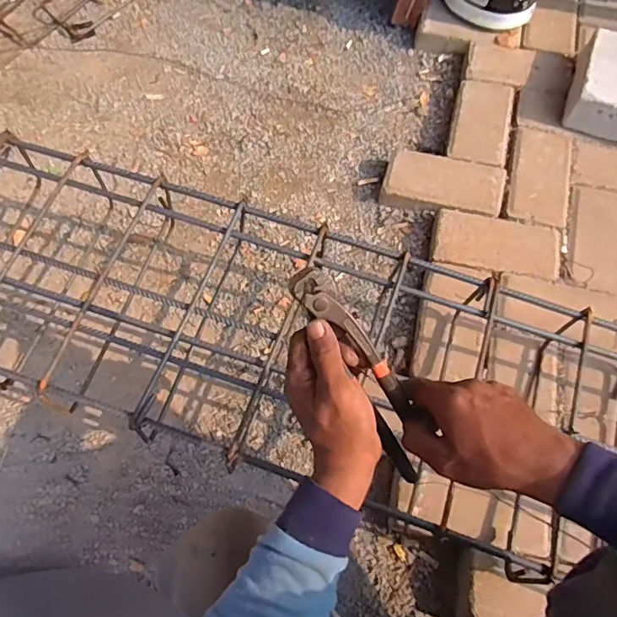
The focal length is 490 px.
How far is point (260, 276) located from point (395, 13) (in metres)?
0.68

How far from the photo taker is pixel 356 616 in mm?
660

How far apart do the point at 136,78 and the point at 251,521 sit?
98.3 cm

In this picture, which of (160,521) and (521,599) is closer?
(521,599)

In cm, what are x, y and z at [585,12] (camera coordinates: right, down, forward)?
(58.6, -62.7, 112.5)

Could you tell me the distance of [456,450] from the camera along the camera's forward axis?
36.5cm

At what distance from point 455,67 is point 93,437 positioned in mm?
1010

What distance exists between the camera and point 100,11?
1145 mm

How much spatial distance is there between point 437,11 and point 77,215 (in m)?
0.85

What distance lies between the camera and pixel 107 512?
0.69m

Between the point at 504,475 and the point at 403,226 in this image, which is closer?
the point at 504,475

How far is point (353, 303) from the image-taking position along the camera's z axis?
856 millimetres

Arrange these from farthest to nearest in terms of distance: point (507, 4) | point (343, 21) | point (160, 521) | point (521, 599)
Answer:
point (343, 21) → point (507, 4) → point (160, 521) → point (521, 599)

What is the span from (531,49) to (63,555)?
4.102ft

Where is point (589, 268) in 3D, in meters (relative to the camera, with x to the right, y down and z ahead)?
(0.465, -0.064, 0.852)

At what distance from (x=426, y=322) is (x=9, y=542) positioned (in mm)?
702

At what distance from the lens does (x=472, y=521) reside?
2.202 ft

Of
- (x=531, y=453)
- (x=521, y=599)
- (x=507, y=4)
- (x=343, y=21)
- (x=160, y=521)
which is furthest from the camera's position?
(x=343, y=21)

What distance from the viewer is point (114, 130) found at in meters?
1.01

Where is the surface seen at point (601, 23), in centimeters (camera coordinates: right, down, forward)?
(60.2, -58.6, 109.2)

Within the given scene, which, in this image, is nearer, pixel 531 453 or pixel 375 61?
pixel 531 453

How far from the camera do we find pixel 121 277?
0.86 metres

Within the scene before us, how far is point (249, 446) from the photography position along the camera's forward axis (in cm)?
74.7
